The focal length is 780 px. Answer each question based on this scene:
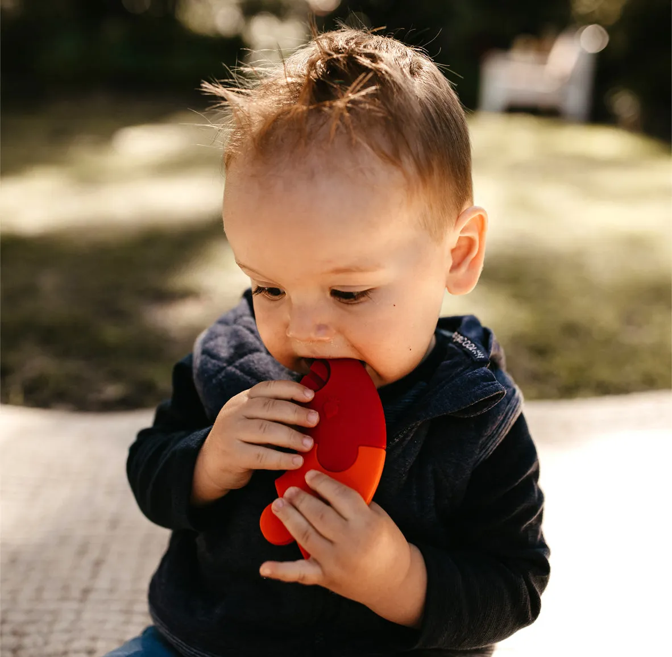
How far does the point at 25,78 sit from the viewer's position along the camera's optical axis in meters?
7.13

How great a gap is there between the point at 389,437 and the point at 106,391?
1.35 m

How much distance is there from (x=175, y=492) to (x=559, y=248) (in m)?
2.66

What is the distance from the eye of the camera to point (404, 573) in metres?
0.93

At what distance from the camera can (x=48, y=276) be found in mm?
2953

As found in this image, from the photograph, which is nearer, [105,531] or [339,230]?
[339,230]

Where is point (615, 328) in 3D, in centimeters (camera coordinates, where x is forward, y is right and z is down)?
(258, 93, 0)

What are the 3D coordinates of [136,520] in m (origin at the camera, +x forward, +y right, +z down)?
(1.55, -0.40, 0.38)

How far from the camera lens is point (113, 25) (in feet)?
24.8

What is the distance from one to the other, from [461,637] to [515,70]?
701 cm

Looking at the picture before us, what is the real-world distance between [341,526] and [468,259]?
0.39 metres

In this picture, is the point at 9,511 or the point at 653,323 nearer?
the point at 9,511

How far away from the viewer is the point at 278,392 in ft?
3.05

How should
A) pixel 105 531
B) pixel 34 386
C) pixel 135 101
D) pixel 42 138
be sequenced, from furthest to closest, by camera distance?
pixel 135 101 > pixel 42 138 > pixel 34 386 > pixel 105 531

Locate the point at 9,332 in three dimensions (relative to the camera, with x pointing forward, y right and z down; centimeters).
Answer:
(244, -102, 1)

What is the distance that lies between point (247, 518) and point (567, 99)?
21.3 feet

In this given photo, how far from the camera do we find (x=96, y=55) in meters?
7.23

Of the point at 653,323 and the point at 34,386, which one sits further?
the point at 653,323

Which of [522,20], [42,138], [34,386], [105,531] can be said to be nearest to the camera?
[105,531]

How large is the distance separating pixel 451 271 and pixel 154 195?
11.0 ft

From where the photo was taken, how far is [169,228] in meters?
3.55

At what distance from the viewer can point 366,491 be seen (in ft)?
2.98

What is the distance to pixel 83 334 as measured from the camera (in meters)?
2.46
